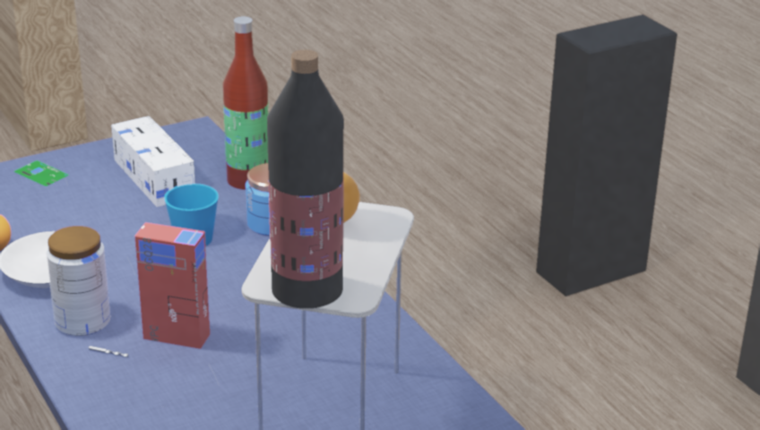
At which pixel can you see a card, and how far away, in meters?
(41, 173), 2.507 meters

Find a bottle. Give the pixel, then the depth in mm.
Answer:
(306,189), 1619 mm

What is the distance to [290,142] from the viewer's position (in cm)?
159.2

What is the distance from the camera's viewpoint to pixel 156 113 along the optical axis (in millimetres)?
4153

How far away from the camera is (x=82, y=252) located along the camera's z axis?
6.612ft

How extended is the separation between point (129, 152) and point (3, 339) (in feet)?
2.93

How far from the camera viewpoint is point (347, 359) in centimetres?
204.6

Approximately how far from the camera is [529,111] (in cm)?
420.5

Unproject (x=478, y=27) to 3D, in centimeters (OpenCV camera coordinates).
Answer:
(32.8, -62.7, 474.8)

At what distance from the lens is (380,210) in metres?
1.91

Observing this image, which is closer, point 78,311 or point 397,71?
point 78,311

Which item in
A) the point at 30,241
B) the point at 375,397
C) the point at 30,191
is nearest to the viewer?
the point at 375,397

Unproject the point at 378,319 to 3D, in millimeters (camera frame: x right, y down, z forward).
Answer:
(-2, 157, 2136)

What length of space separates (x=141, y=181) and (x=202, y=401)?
611 mm

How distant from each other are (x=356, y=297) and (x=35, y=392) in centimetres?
148.4

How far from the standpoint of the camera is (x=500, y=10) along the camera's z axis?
16.013 feet

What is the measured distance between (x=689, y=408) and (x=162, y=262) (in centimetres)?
142.3

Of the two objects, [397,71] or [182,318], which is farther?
[397,71]

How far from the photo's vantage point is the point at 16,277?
2.20 meters
